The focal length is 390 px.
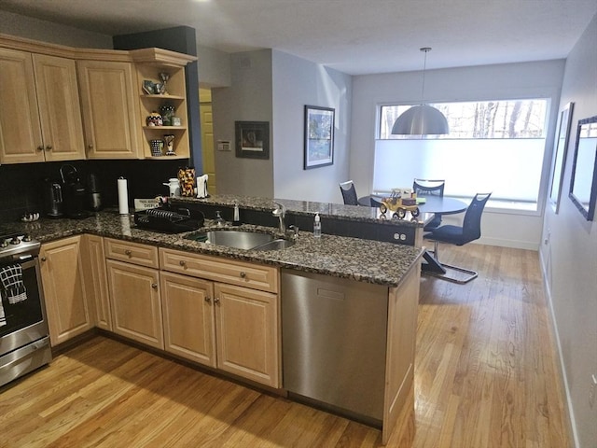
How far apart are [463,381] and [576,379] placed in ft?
2.08

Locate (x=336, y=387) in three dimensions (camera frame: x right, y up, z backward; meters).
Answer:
(0.20, -0.88, -2.13)

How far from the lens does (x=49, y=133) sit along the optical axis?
2.96m

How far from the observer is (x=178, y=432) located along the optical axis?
211 cm

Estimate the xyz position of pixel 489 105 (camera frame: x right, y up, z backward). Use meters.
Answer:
(2.71, 1.69, -5.60)

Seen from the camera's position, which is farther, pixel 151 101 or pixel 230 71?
pixel 230 71

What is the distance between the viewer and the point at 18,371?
2.51m

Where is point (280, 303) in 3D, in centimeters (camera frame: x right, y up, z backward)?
(-10, -44, -218)

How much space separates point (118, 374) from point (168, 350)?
0.34 m

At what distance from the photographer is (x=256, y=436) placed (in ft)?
6.86

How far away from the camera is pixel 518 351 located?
290cm

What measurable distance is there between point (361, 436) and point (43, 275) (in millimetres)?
2249

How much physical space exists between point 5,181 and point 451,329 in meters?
3.68

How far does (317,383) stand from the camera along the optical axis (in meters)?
2.18

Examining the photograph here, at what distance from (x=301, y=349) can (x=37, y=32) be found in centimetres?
315

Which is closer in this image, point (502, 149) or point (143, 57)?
point (143, 57)

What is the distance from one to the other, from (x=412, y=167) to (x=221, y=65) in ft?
11.0

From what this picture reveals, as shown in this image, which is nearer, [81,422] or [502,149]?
[81,422]

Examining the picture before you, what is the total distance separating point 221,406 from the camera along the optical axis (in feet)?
7.61

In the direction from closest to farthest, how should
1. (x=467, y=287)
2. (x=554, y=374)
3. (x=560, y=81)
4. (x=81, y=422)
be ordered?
(x=81, y=422), (x=554, y=374), (x=467, y=287), (x=560, y=81)

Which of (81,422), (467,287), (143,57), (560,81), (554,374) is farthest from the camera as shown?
(560,81)

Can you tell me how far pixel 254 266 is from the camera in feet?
7.24

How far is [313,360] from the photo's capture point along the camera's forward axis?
216 centimetres
